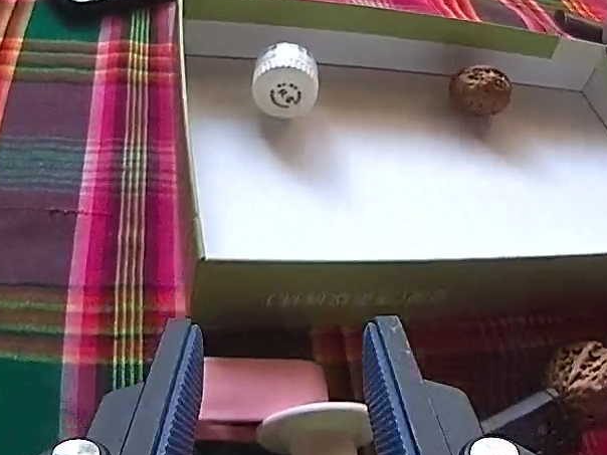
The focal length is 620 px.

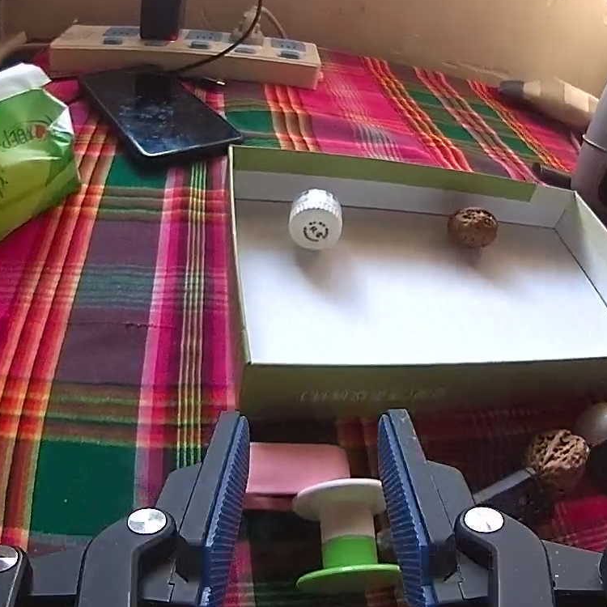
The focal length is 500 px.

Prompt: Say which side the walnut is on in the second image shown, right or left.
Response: right

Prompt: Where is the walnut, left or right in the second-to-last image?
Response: right

